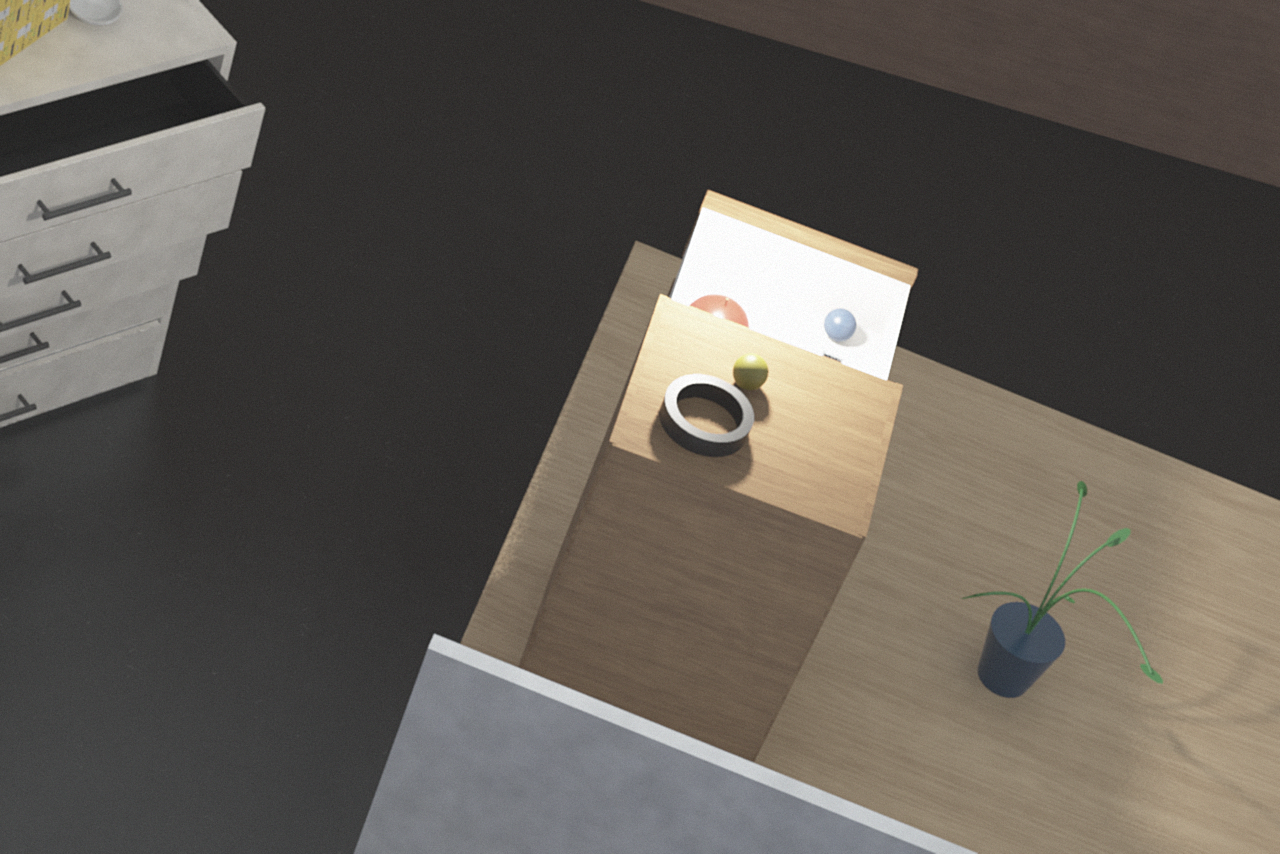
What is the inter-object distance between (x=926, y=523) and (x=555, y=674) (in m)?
0.68

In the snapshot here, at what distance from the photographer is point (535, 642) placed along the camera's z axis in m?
3.41

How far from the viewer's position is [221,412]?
4.95 metres

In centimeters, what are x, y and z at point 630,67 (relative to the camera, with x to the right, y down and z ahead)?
(-1.9, -70.1, 589.8)

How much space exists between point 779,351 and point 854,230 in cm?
240.8

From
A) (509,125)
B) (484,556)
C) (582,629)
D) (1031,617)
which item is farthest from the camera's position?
(509,125)

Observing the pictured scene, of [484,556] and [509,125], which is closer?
[484,556]

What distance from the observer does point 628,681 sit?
134.48 inches

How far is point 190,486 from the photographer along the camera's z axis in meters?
4.81

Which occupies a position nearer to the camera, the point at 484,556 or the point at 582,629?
the point at 582,629

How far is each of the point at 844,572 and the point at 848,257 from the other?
18.73 inches

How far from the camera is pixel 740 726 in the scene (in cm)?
342.3

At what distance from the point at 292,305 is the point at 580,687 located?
187.5cm

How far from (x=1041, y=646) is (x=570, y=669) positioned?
2.051 feet

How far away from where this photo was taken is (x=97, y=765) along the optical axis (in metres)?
4.39

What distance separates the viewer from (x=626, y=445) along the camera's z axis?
319.1 centimetres

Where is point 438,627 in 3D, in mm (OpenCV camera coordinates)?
(-317, 315, 4754)

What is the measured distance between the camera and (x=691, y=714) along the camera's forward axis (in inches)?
134.97

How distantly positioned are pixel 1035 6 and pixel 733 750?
9.454 ft

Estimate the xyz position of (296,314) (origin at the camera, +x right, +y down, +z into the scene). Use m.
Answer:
(-0.585, -0.192, 5.155)

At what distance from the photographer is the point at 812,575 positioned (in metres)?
3.25

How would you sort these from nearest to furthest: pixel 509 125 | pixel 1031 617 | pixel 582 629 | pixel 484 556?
pixel 582 629
pixel 1031 617
pixel 484 556
pixel 509 125

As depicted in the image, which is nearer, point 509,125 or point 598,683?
point 598,683
